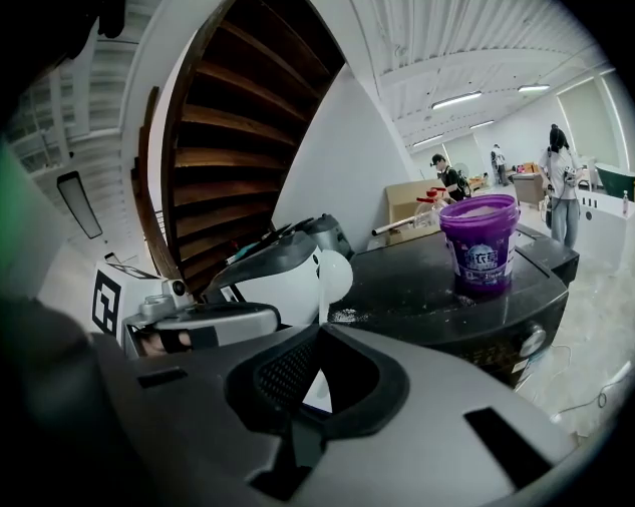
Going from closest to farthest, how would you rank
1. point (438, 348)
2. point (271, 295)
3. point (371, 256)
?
point (438, 348) < point (271, 295) < point (371, 256)

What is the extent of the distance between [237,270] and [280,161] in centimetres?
143.1

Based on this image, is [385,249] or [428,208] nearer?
[385,249]

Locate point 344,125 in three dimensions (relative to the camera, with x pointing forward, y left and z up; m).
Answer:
(1.225, -0.263, 1.270)

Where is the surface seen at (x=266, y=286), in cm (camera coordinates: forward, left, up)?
(57.8, 20.2, -12.9)

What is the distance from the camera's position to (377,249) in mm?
703

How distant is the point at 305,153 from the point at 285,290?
4.961 feet

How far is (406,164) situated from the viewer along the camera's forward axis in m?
1.246

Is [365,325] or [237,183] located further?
[237,183]

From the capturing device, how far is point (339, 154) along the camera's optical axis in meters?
1.370

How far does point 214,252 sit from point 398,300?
6.254 feet

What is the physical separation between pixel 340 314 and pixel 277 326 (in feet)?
0.974

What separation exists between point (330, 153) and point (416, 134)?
4.069 m

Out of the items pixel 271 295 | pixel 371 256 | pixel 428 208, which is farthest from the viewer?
pixel 428 208

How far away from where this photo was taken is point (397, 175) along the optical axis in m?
1.285

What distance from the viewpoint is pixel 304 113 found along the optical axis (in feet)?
4.126

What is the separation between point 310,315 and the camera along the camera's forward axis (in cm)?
63.4

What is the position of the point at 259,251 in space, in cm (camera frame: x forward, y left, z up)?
(68.2, 27.0, 0.6)

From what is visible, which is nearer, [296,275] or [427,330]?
[427,330]

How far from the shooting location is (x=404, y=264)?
470 millimetres

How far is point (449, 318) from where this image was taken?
0.213m

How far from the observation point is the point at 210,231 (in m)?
1.421

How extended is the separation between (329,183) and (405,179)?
78.2 centimetres
